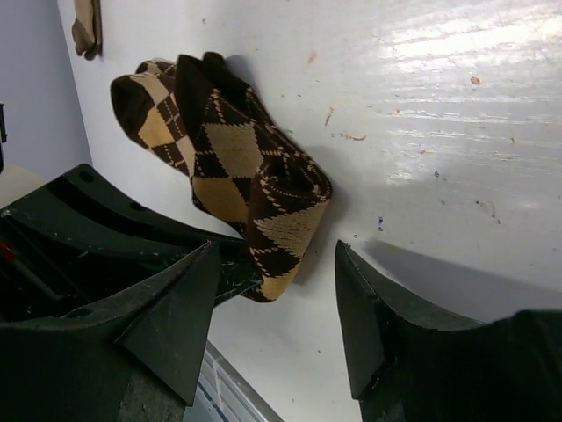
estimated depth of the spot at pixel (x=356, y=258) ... 4.8 inches
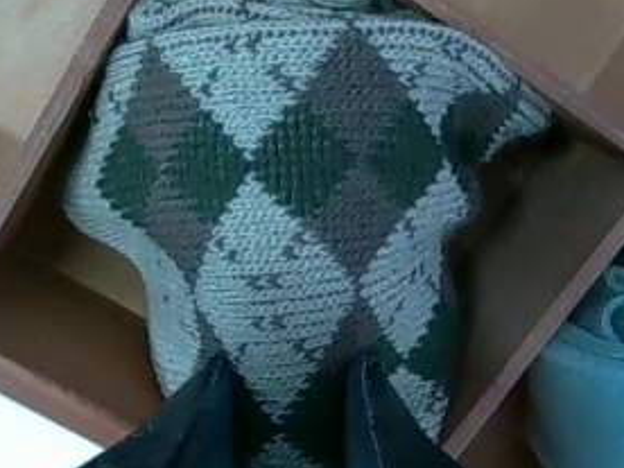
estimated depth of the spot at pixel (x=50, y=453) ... 7.6 inches
